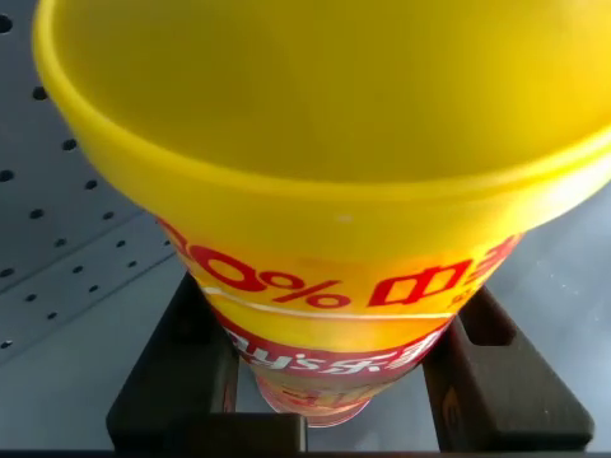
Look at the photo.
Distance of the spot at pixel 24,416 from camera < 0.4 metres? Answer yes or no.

Yes

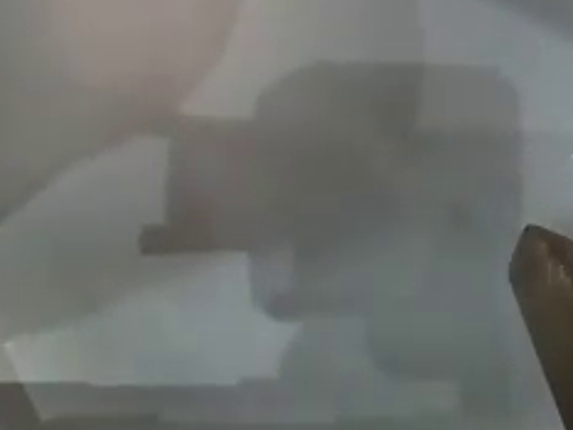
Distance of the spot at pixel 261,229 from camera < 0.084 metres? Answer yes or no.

No

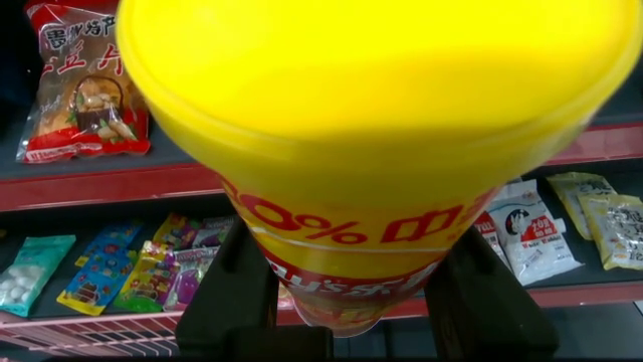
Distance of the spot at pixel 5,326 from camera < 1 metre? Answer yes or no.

Yes

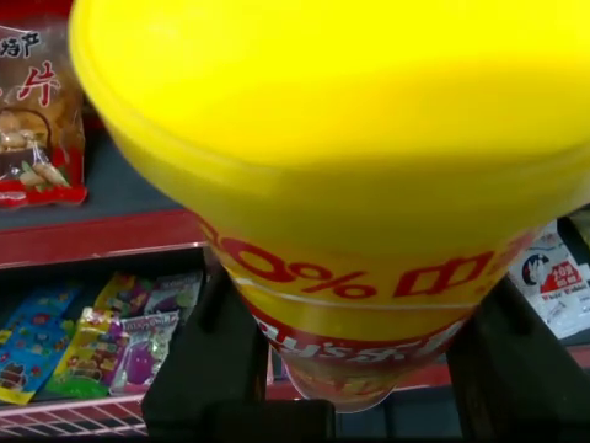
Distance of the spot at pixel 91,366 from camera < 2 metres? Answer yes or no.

Yes

